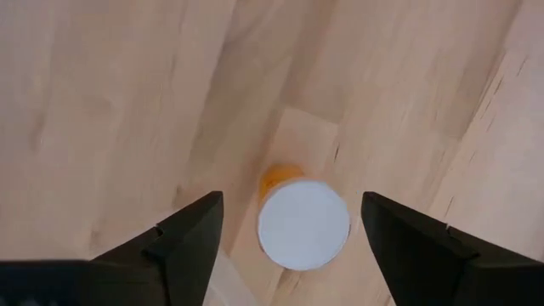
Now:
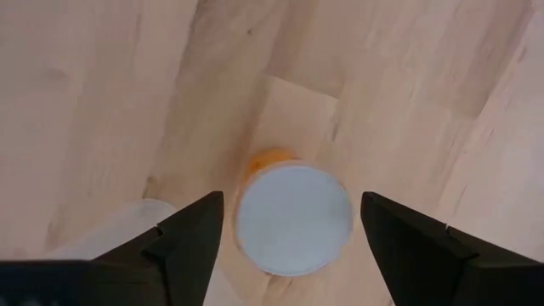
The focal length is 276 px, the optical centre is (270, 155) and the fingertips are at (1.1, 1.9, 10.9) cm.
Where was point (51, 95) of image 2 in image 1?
[98, 120]
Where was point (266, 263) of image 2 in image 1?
[281, 259]
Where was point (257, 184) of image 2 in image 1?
[271, 194]
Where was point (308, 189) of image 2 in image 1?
[314, 200]
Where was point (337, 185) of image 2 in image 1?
[337, 197]
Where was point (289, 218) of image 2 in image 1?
[300, 223]
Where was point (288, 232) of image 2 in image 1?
[300, 233]
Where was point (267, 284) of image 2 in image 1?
[279, 279]
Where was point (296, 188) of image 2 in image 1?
[305, 199]
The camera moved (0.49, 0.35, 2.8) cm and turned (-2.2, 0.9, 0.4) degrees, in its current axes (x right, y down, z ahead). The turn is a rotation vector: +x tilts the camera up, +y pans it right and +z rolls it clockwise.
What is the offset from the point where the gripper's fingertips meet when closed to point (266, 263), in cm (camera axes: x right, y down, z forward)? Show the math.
Same point in image 1: (281, 259)
Lens distortion: small
Corrected for the turn = (281, 259) rotated by (2.2, -0.9, -0.4) degrees = (277, 247)
Parallax in y = 247 - 263 = -16 px
Pixels from centre = 247 - 155 = 92 px
Depth = (focal length × move down - pixels from centre × move ahead) / parallax = (276 × 0.35 - 92 × 2.8) / (-16) = (96.6 - 257.6) / (-16) = -161 / (-16) = 10.1 cm
Right of the camera = (x - centre x) × depth / focal length = (266 - 270) × 10.1 / 276 = -0.1 cm
Down from the camera = (y - centre y) × depth / focal length = (263 - 155) × 10.1 / 276 = 4.0 cm
Offset = (right, down, depth) - fingertips = (-0.1, 4.0, 10.1) - (1.1, 1.9, 10.9) = (-1.2, 2.1, -0.8) cm
Between the fingers? maybe
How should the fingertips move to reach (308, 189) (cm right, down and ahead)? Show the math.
Same point in image 1: (314, 200)
Lens distortion: small
Corrected for the turn = (314, 200) rotated by (2.2, -0.9, -0.4) degrees = (310, 189)
Parallax in x = 310 - 308 = 2 px, too small to triangulate
Depth ≈ 10.2 cm
Right of the camera = (x - centre x) × depth / focal length = (308 - 270) × 10.2 / 276 = 1.4 cm
Down from the camera = (y - centre y) × depth / focal length = (189 - 155) × 10.2 / 276 = 1.3 cm
Offset = (right, down, depth) - fingertips = (1.4, 1.3, 10.2) - (1.1, 1.9, 10.9) = (0.3, -0.6, -0.7) cm
Between the fingers? yes
